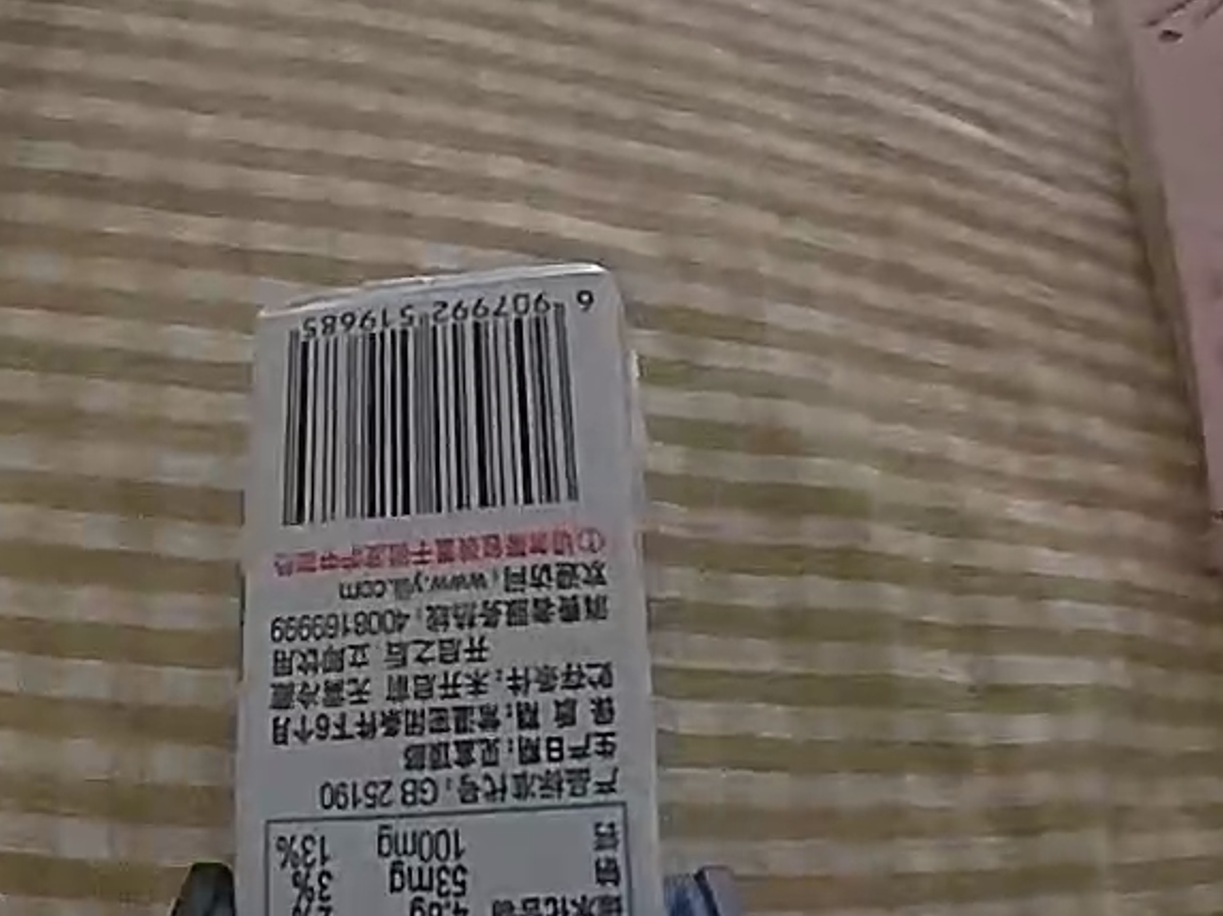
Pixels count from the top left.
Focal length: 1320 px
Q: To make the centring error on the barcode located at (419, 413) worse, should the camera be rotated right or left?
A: Right
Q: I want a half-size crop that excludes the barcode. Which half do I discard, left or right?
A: Left
